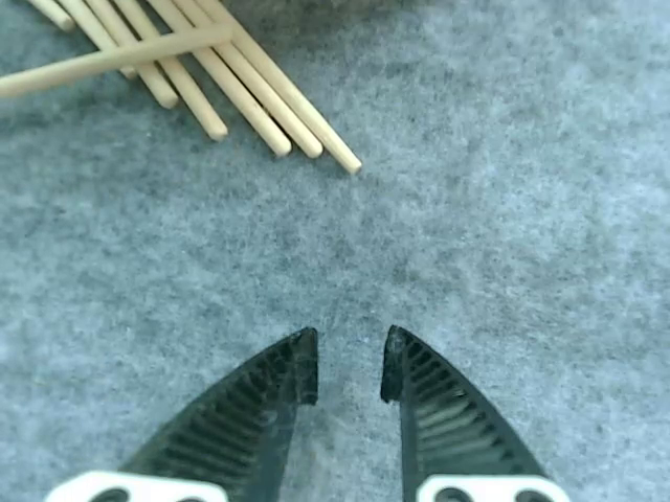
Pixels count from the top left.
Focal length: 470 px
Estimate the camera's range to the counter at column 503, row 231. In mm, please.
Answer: 143 mm.
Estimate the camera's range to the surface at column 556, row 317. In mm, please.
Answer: 141 mm.
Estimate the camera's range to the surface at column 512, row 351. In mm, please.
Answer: 139 mm.
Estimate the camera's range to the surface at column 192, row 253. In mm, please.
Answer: 139 mm.
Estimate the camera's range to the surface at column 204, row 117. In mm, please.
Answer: 141 mm.
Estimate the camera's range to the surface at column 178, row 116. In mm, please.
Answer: 145 mm.
